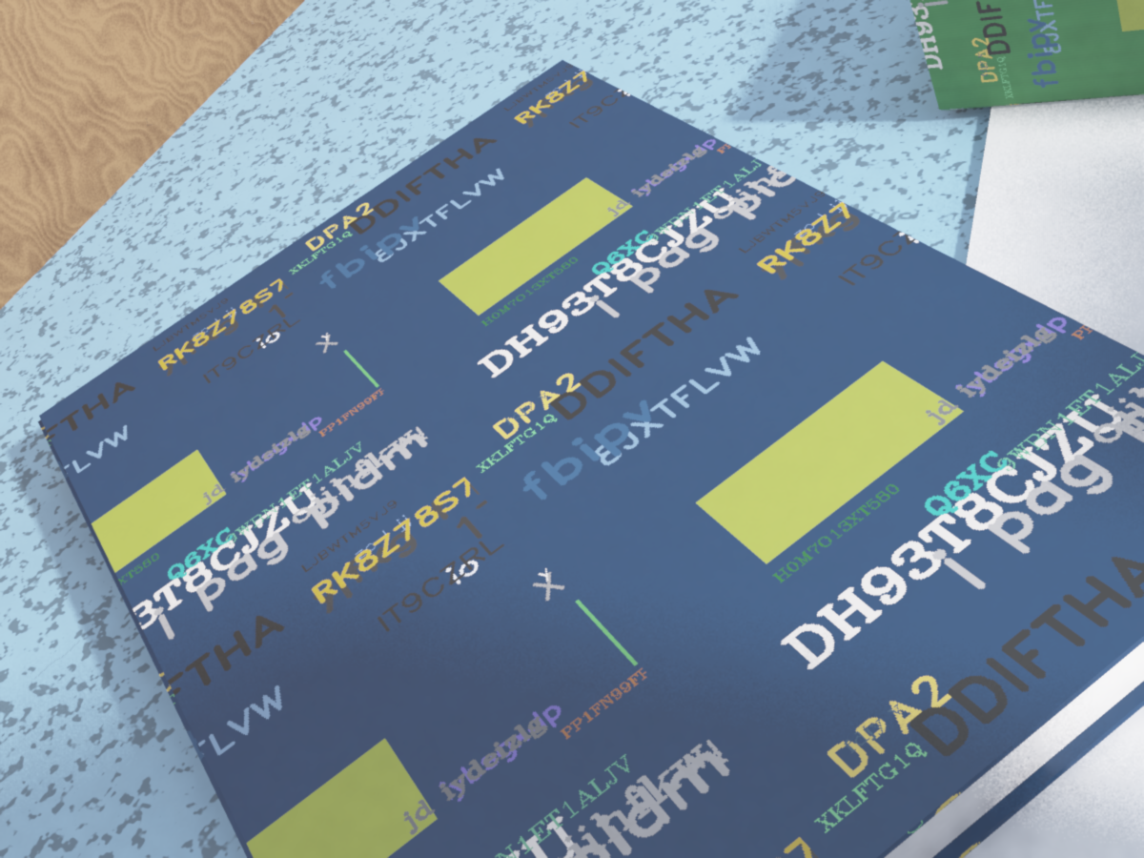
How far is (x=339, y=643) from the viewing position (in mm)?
226

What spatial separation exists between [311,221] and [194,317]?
51 millimetres

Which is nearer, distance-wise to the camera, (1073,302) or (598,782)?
(598,782)

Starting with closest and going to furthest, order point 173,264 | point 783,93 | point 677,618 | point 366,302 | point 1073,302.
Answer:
point 677,618, point 1073,302, point 366,302, point 783,93, point 173,264

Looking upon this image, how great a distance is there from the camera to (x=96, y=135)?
0.521m

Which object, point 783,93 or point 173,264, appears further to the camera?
point 173,264

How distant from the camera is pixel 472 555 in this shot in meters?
0.229

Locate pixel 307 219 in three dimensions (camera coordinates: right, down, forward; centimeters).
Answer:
(-6.3, -5.0, 35.7)

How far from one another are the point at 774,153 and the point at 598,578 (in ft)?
0.395

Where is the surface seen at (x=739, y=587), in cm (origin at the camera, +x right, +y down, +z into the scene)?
(2.3, 2.2, 20.3)

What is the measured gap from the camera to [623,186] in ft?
0.940

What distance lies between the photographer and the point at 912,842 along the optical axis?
6.81 inches

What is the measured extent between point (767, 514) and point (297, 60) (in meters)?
0.268

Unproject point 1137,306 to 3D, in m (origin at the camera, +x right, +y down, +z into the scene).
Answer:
(0.087, -0.019, 0.229)

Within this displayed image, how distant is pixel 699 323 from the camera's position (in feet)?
0.812

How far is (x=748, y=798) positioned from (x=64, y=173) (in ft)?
1.340

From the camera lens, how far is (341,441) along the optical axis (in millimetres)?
263

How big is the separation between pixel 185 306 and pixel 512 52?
0.104 m

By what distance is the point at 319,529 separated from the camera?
9.74 inches

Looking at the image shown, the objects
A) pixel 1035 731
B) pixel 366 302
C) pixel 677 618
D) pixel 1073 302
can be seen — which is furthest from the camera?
pixel 366 302

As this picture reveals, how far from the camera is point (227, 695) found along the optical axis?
227mm

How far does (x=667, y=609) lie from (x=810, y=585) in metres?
0.020
